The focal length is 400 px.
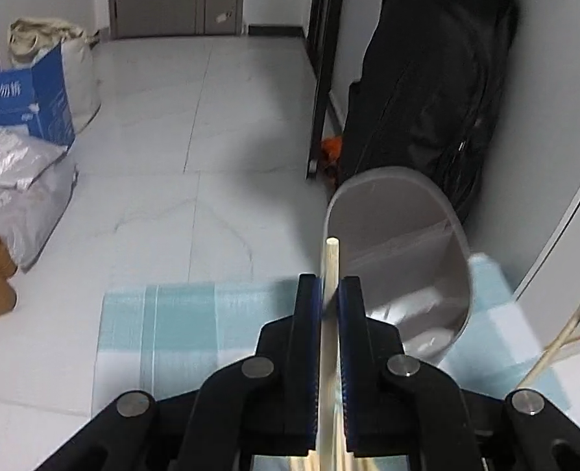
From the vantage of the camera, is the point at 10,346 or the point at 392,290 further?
the point at 10,346

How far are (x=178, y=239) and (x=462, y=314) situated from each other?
0.869 meters

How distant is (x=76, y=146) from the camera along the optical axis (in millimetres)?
1295

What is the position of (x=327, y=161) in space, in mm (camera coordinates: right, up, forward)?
(114, 225, 1212)

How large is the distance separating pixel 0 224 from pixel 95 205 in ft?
1.031

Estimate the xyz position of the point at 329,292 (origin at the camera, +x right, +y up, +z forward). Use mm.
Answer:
(13, -18, 128)

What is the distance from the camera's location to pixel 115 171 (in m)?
1.210

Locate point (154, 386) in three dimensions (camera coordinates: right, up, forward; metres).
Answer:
(-0.123, -0.137, 0.330)

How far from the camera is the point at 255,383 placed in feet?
0.265

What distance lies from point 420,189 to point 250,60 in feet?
6.252

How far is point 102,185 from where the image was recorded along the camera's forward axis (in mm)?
1157

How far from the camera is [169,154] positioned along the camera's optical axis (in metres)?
1.298

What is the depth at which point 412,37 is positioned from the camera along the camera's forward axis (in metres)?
0.444

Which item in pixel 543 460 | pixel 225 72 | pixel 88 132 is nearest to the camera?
pixel 543 460

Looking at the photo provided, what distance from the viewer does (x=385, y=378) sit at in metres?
0.080

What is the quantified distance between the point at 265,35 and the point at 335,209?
2.346 m

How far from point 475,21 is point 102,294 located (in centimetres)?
92.1

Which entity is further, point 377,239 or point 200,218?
point 200,218

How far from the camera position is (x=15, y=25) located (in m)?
1.048

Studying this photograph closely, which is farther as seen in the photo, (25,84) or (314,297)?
(25,84)

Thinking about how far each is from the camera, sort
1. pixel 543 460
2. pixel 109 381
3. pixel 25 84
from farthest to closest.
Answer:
pixel 25 84 > pixel 109 381 > pixel 543 460

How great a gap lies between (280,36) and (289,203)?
1.567 m

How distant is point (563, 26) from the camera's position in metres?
0.327
